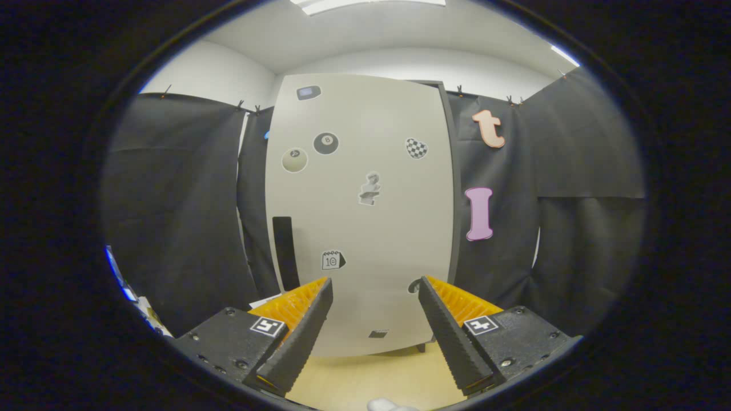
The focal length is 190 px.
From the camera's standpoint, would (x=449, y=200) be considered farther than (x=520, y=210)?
No

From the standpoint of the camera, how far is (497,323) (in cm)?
6.4

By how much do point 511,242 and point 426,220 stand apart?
897mm

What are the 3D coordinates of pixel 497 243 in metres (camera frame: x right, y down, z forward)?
(0.718, 0.200, 0.883)

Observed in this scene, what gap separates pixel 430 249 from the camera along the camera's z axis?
366 mm

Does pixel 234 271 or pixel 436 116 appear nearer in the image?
pixel 436 116

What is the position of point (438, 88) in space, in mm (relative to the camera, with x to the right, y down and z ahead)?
(171, -367, 356)

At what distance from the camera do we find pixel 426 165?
1.148 feet

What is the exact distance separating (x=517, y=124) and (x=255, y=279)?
207.5 cm

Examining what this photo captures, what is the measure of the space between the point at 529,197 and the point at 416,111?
989mm

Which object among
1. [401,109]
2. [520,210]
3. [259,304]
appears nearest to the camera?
[401,109]

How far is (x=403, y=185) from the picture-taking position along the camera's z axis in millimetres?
337

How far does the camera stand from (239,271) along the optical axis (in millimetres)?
882

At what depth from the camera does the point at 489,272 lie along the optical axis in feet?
2.961

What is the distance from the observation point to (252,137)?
1.003 m

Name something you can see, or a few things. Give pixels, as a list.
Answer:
- shoe cabinet door [366,229]
- pale wooden floor [370,374]

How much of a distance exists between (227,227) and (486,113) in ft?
5.761

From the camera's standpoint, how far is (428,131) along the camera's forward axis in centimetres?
34.7
